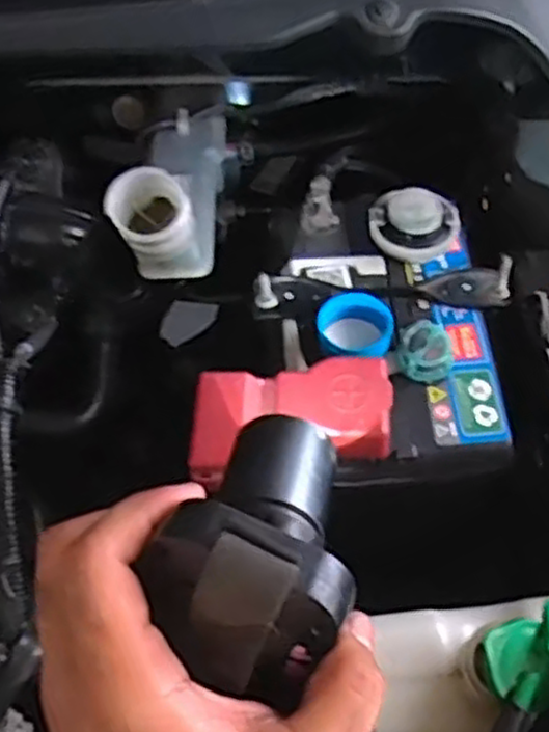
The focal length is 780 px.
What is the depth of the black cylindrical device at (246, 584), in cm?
28.1
